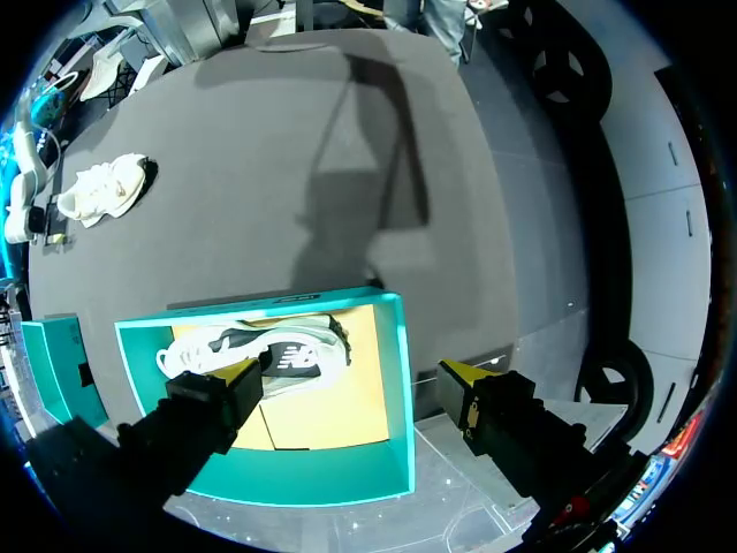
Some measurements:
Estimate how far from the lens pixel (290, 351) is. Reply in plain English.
The distance between the lens and pixel (290, 351) is 0.308 metres.
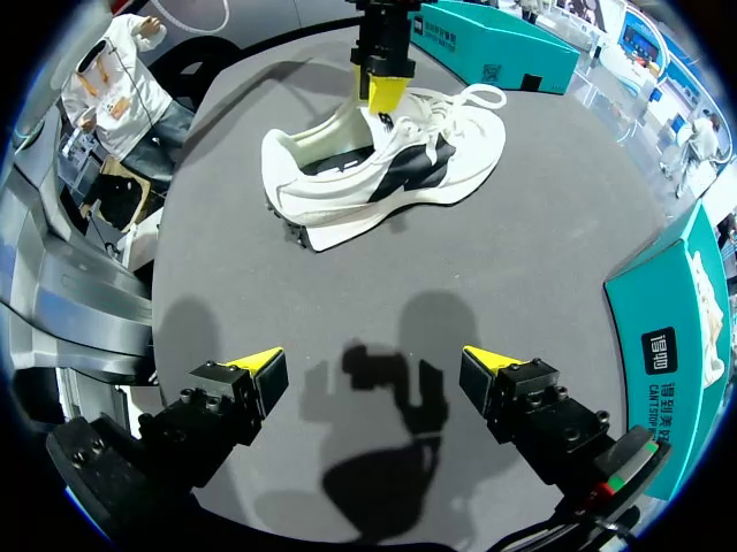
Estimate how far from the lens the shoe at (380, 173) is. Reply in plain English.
The distance between the lens and the shoe at (380, 173) is 0.192 metres.
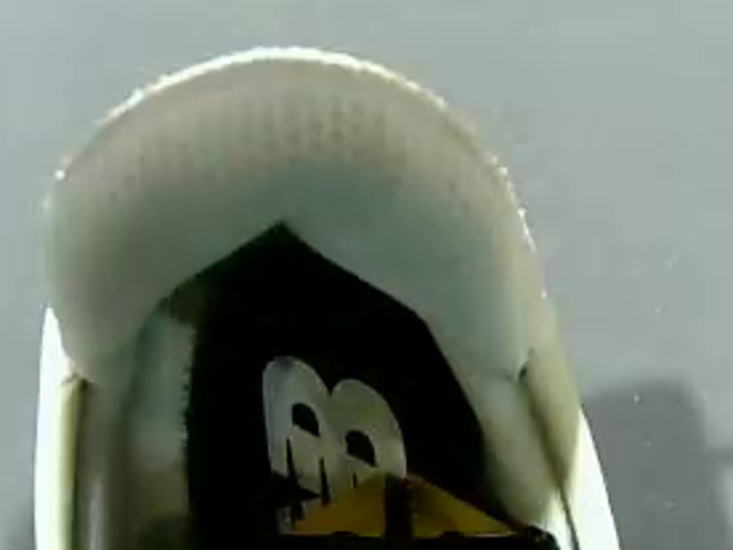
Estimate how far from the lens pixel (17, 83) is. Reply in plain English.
The distance between the lens and pixel (17, 83) is 0.168 metres.
